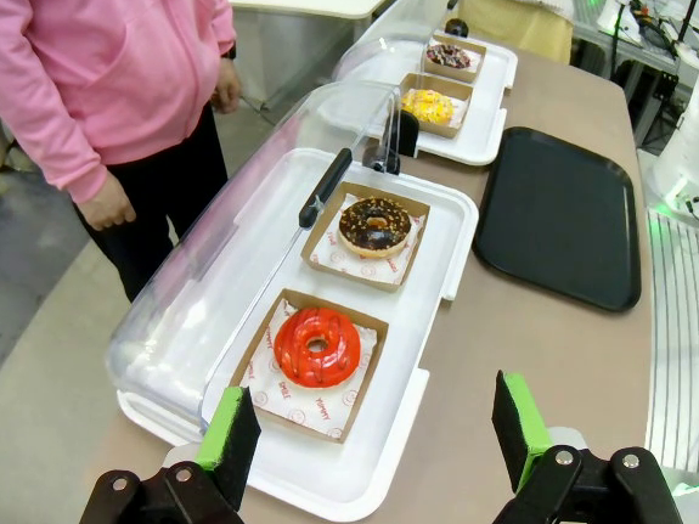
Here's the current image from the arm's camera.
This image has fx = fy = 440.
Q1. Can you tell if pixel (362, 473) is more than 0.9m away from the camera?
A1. No.

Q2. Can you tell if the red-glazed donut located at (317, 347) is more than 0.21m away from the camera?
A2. Yes.

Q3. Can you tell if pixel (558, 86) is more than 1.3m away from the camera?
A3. No.

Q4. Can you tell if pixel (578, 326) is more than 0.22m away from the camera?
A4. Yes.

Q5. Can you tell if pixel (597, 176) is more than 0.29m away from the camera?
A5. Yes.

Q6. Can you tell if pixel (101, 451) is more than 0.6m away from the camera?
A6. No.

